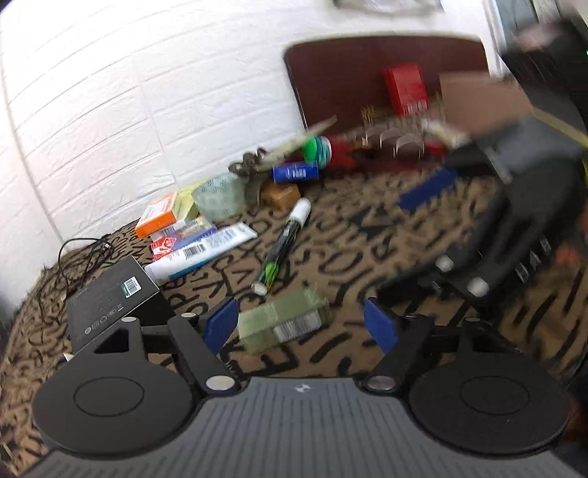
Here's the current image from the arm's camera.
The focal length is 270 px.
The camera's distance to the small green box located at column 283, row 323 comes out to 156 mm.
The straight-line distance between the small green box located at column 283, row 323 and point column 379, row 166 is 245 mm.
The depth of point column 261, row 41 is 430 mm.
